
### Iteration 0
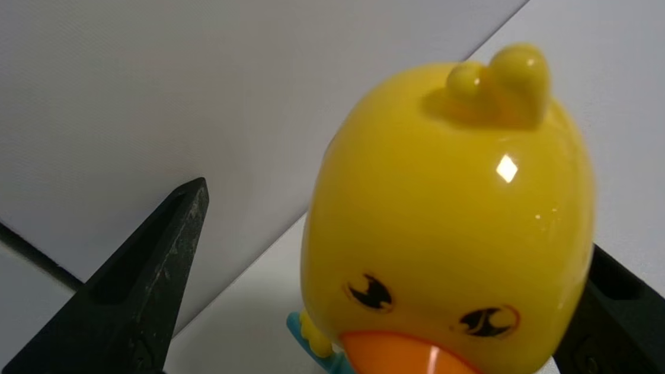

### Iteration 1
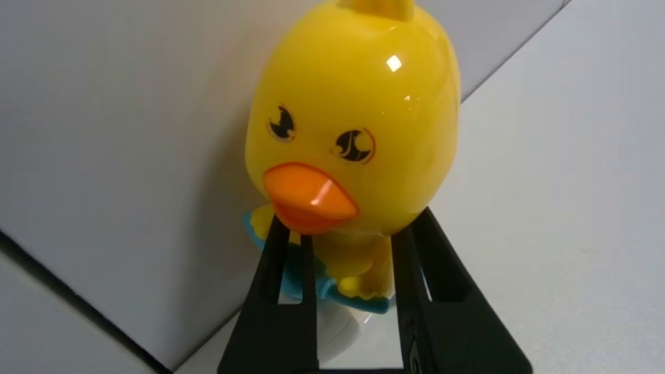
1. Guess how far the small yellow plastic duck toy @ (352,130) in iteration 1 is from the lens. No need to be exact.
0.08 metres, roughly.
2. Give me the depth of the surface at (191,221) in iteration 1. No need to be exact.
Close to 0.12 metres.
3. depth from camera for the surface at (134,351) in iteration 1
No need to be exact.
0.13 metres.
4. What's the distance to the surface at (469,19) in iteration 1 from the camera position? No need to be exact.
About 0.21 metres from the camera.
